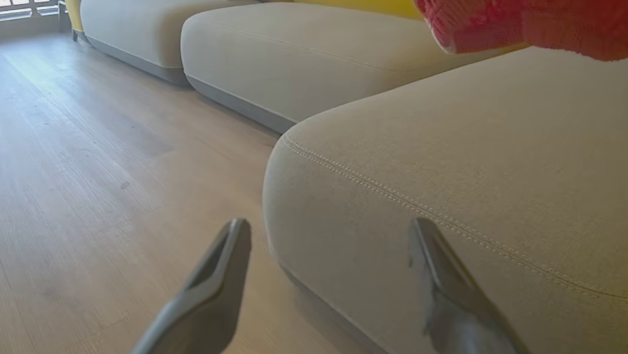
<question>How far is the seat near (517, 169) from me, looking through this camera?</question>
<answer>46 cm.</answer>
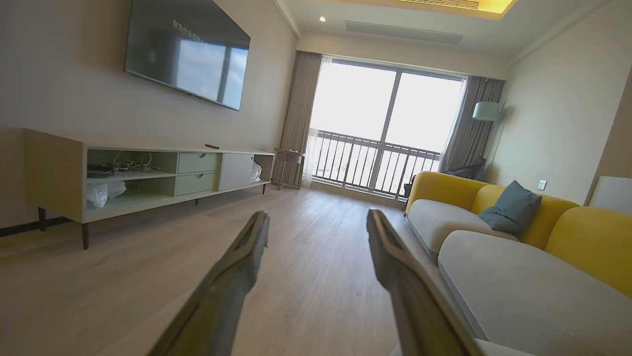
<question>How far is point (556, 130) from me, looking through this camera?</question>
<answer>184 cm.</answer>
